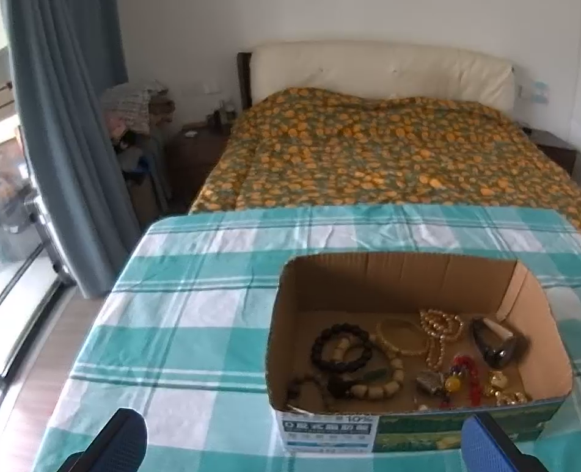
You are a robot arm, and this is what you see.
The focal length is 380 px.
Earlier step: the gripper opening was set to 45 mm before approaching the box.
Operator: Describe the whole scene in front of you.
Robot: You are in a bedroom, facing a surface covered with a teal-and-white checked cloth, where an open cardboard box holds assorted bracelets and trinkets. Behind it is a bed with an orange-patterned cover and a cream headboard. A blue-grey curtain hangs on the left beside a bright glass opening, and the tips of your gripper show at the bottom edge.
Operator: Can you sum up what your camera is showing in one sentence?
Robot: An open cardboard box holding bracelets and other jewelry sits on a teal-and-white checked cloth, with a bed behind it.
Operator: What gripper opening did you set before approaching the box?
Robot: 45 mm
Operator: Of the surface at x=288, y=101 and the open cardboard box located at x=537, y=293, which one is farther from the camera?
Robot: The surface at x=288, y=101
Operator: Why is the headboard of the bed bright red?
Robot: It isn't red; it's cream-coloured.
